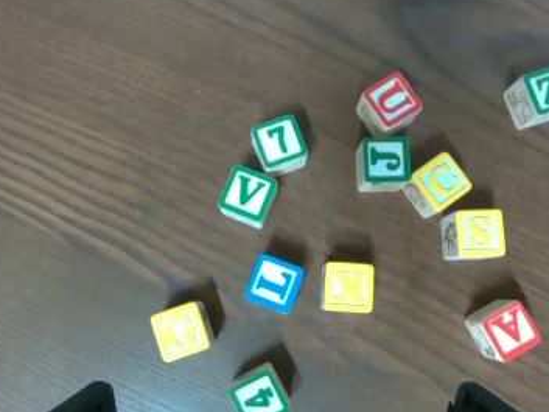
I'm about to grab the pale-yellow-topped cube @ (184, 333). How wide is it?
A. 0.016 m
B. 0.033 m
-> B
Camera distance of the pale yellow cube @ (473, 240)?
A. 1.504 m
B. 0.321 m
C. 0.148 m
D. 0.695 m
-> B
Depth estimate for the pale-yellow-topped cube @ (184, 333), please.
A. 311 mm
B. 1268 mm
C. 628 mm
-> A
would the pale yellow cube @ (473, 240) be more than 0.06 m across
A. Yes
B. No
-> B
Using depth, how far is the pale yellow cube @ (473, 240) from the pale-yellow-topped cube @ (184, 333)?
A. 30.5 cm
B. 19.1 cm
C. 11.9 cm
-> B
